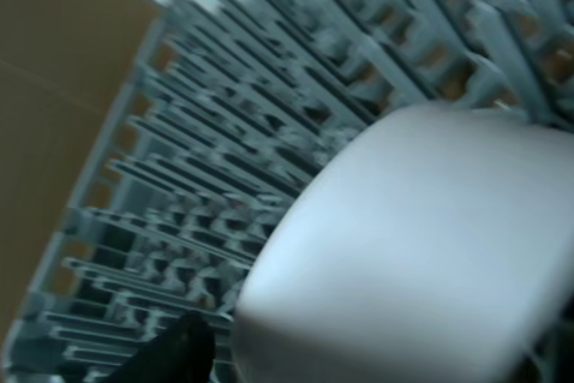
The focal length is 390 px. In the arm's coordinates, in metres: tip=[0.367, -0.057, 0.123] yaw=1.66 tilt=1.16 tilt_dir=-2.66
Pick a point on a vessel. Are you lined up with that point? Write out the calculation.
Vessel: at (435, 253)
Where the gripper would land if lowered straight down: (290, 332)
Gap right in the image ≈ 0.041 m
Gap up in the image ≈ 0.007 m
Image right, in the arm's axes = (cos(yaw), sin(yaw)) = (cos(1.66), sin(1.66)) = (-0.089, 0.996)
Image up, in the arm's axes = (-sin(yaw), cos(yaw)) = (-0.996, -0.089)
Move = gap right · image right + gap up · image up = 0.041 · (-0.089, 0.996) + 0.007 · (-0.996, -0.089) = (-0.011, 0.040) m
Goal = tip + move = (0.367, -0.057) + (-0.011, 0.040) = (0.356, -0.017) m
Length of the move = √((-0.011)² + 0.040²) = 0.041 m
Lined up (within 0.02 m)? 0.041 ≥ 0.02, so no
